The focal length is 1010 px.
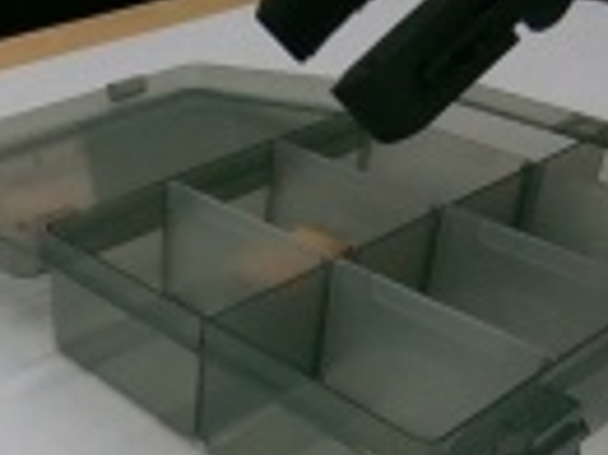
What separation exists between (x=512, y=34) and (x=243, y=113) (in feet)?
0.702

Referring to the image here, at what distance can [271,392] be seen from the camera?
22.9cm

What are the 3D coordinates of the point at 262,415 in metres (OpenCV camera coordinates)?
(-0.010, 0.045, 0.244)

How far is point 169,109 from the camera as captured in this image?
0.473 meters

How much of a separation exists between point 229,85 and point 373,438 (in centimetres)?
30.6

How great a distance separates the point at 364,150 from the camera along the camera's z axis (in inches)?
14.82

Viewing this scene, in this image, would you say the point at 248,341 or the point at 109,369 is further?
the point at 109,369

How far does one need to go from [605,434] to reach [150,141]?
22.6 centimetres

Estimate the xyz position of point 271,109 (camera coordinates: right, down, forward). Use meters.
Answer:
(-0.017, -0.053, 0.477)

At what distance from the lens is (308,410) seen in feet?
0.731

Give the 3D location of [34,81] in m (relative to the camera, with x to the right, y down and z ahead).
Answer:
(-0.140, -0.077, 0.523)

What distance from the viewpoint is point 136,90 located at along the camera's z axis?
482mm

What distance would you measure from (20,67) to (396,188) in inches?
11.86

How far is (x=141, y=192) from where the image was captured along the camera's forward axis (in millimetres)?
304

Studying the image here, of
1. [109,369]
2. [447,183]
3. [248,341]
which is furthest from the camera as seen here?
[447,183]

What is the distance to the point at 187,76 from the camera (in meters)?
0.499

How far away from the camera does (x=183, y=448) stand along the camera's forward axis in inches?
10.37

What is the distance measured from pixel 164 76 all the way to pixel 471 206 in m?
0.215

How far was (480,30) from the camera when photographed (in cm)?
26.2

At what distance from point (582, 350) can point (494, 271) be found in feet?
0.192

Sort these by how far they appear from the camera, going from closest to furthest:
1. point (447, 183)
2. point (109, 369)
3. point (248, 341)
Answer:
point (248, 341) → point (109, 369) → point (447, 183)
